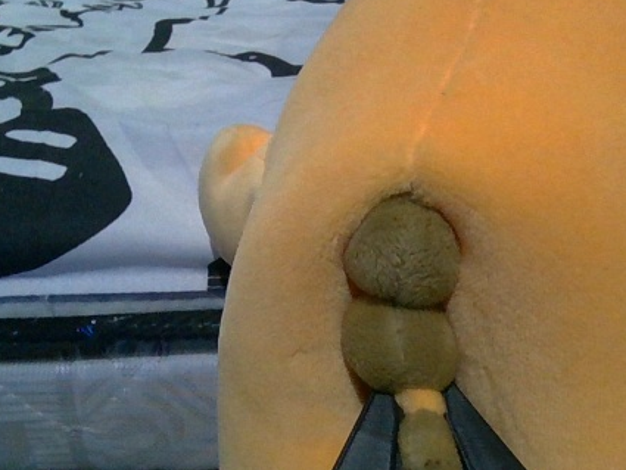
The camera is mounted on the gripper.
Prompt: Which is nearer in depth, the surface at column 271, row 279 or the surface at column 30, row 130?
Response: The surface at column 271, row 279.

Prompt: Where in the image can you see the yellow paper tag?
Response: Not in this picture.

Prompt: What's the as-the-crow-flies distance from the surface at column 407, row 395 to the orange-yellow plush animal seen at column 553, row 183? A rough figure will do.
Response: 4 cm.

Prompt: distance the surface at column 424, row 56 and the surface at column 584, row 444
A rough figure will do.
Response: 7 cm.

